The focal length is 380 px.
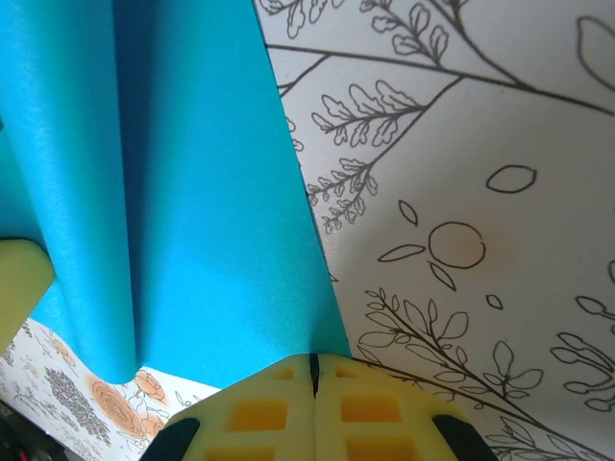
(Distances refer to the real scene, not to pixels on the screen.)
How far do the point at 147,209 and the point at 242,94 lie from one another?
0.044m

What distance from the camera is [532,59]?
0.151 ft

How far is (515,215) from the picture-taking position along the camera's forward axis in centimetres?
5.5

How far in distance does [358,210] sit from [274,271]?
1.07 inches

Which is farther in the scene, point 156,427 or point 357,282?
point 156,427

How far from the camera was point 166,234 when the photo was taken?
0.097 metres

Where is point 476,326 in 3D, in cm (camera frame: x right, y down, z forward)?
(3.0, 1.7, 6.7)

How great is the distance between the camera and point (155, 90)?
7.6 centimetres

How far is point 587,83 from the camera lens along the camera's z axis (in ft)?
0.146

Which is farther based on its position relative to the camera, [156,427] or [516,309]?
[156,427]

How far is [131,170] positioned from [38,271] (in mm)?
41

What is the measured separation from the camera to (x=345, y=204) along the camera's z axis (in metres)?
0.069

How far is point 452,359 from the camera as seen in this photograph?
0.239 feet

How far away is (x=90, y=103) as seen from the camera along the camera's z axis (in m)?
0.069

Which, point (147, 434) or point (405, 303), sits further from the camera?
point (147, 434)

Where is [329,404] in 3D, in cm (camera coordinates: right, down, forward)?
(0.3, 3.1, 6.6)

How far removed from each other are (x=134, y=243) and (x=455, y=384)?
0.291ft

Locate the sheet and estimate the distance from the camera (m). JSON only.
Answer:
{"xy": [174, 192], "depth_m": 0.088}
